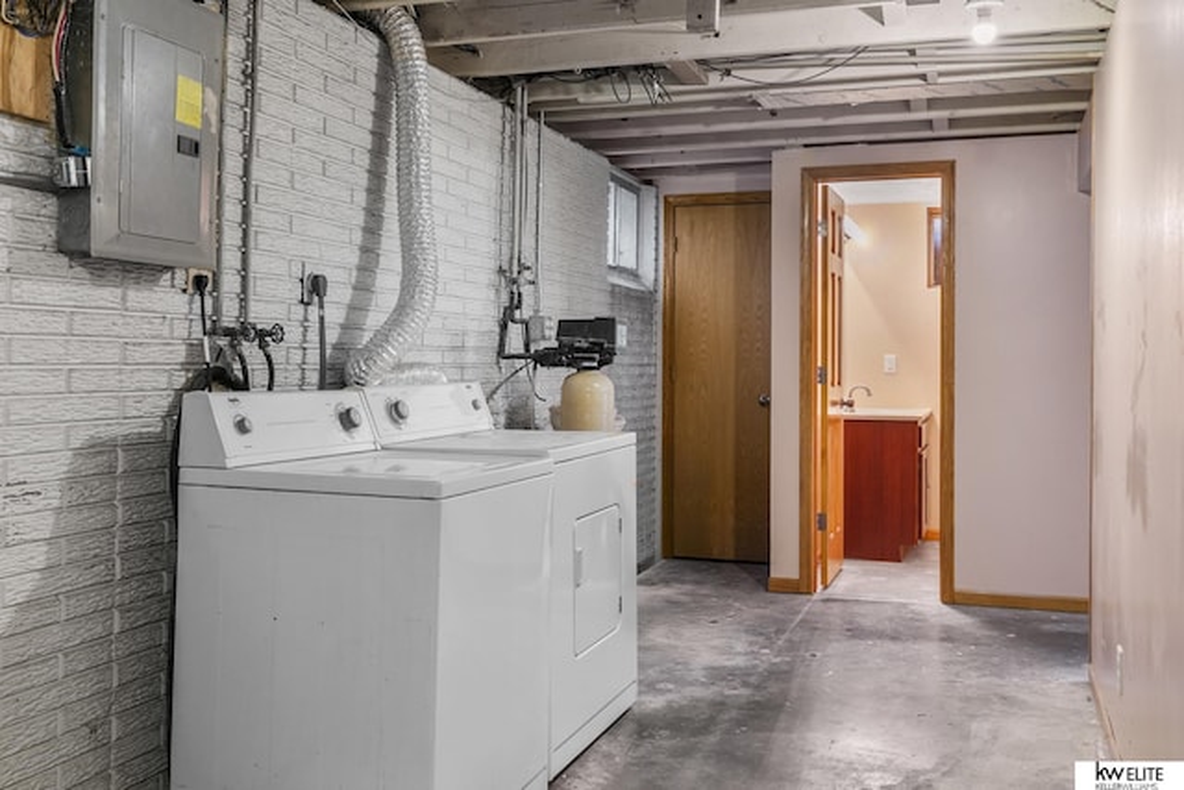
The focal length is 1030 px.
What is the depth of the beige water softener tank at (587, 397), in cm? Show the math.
Opposite edges: (587, 370), (587, 431)
Physical size ≈ 25.7 cm
Apparent size = 431 − 370 = 61 px
Distance = focal length × physical size ÷ apparent size = 1030 × 25.7 ÷ 61 = 434.0 cm
